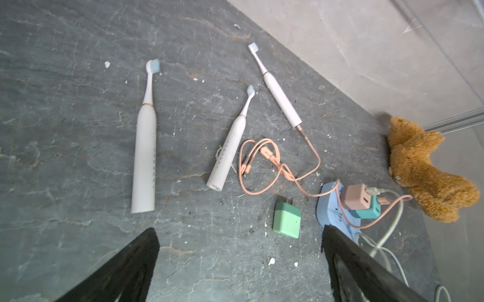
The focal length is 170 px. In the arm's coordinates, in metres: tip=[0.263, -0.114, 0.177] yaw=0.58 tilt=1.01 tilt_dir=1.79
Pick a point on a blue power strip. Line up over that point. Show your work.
Blue power strip: pixel (328, 210)
Going straight down, the gripper lands at: (182, 234)
Error right in the picture ≈ 0.264 m
Error up in the picture ≈ 0.038 m
Picture right, in the arm's axes = (cos(yaw), sin(yaw)) = (cos(0.58), sin(0.58)) = (0.836, 0.548)
Picture up, in the arm's axes = (-sin(yaw), cos(yaw)) = (-0.548, 0.836)
Move = error right × picture right + error up × picture up = 0.264 × (0.836, 0.548) + 0.038 × (-0.548, 0.836) = (0.200, 0.176) m
Goal = tip + move = (0.263, -0.114) + (0.200, 0.176) = (0.463, 0.062) m
Length of the move = √(0.200² + 0.176²) = 0.266 m
Lined up already (within 0.02 m)? 0.266 ≥ 0.02, so no
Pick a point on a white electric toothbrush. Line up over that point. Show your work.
White electric toothbrush: pixel (283, 101)
Going straight down, the gripper lands at: (182, 234)
Error right in the picture ≈ 0.183 m
Error up in the picture ≈ 0.257 m
Picture right, in the arm's axes = (cos(yaw), sin(yaw)) = (cos(0.58), sin(0.58)) = (0.836, 0.548)
Picture up, in the arm's axes = (-sin(yaw), cos(yaw)) = (-0.548, 0.836)
Move = error right × picture right + error up × picture up = 0.183 × (0.836, 0.548) + 0.257 × (-0.548, 0.836) = (0.012, 0.315) m
Goal = tip + move = (0.263, -0.114) + (0.012, 0.315) = (0.275, 0.201) m
Length of the move = √(0.012² + 0.315²) = 0.315 m
Lined up already (within 0.02 m)? 0.315 ≥ 0.02, so no
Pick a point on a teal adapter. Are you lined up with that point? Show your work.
Teal adapter: pixel (370, 213)
Going straight down, the gripper lands at: (182, 234)
Error right in the picture ≈ 0.326 m
Error up in the picture ≈ 0.031 m
Picture right, in the arm's axes = (cos(yaw), sin(yaw)) = (cos(0.58), sin(0.58)) = (0.836, 0.548)
Picture up, in the arm's axes = (-sin(yaw), cos(yaw)) = (-0.548, 0.836)
Move = error right × picture right + error up × picture up = 0.326 × (0.836, 0.548) + 0.031 × (-0.548, 0.836) = (0.256, 0.205) m
Goal = tip + move = (0.263, -0.114) + (0.256, 0.205) = (0.519, 0.091) m
Length of the move = √(0.256² + 0.205²) = 0.328 m
Lined up (within 0.02 m)? 0.328 ≥ 0.02, so no
